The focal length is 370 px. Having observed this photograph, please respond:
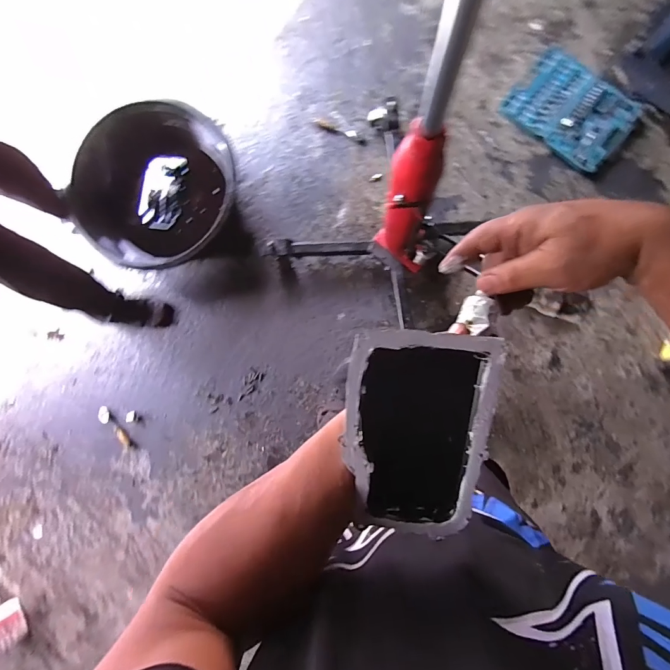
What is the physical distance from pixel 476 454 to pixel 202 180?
137.2cm

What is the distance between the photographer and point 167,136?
1.31 m

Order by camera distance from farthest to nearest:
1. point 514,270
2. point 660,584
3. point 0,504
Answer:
1. point 0,504
2. point 660,584
3. point 514,270

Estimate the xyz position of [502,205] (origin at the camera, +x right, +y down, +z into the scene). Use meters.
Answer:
(0.577, -0.446, 1.279)

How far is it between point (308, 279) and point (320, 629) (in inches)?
45.67

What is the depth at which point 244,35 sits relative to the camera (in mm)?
1355

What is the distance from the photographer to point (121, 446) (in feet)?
4.41

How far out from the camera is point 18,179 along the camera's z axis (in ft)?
3.30

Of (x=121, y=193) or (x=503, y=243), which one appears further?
(x=121, y=193)

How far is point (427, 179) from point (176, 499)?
130.4cm

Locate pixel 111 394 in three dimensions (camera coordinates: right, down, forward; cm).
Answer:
(-82.4, 21.8, 137.1)

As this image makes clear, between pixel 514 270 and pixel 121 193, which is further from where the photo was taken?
pixel 121 193

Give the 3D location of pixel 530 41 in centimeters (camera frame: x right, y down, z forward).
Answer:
(66.5, -99.8, 126.5)

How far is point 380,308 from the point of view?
1.31 meters

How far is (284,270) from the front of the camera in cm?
133.5

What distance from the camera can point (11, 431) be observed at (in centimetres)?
139.0

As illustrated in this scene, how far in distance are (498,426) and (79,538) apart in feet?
5.04

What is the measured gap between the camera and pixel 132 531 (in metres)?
1.32

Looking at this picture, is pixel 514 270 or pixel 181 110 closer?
pixel 514 270

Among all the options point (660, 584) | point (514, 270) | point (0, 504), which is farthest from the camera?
point (0, 504)

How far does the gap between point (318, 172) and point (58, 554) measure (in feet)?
5.46

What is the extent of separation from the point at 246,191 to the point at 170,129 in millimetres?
329

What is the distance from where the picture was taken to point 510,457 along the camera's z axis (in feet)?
4.05
